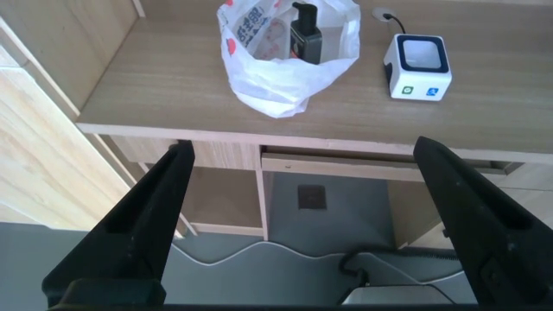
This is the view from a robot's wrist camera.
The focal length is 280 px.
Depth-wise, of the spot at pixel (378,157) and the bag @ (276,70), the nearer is the bag @ (276,70).
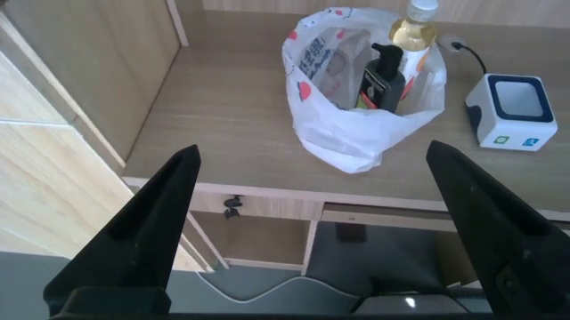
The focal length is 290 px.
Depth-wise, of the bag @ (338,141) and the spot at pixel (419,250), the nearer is the bag @ (338,141).
